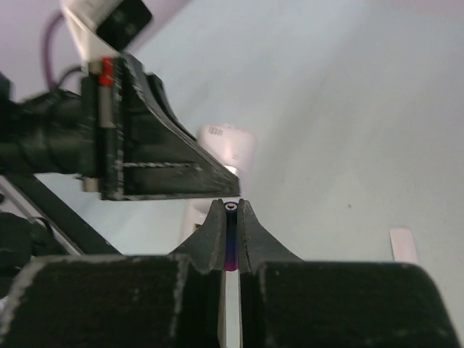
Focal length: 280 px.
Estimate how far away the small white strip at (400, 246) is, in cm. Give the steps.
Actual span ≈ 2.9 cm
Edge pixels: (392, 248), (415, 244)
Apparent span = sqrt((415 - 392)^2 + (248 - 244)^2) = 23 px
Depth = focal length * actual span / apparent span = 280 * 2.9 / 23 = 35.3 cm
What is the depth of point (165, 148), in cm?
19.9
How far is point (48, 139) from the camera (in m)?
0.20
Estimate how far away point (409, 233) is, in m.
0.37
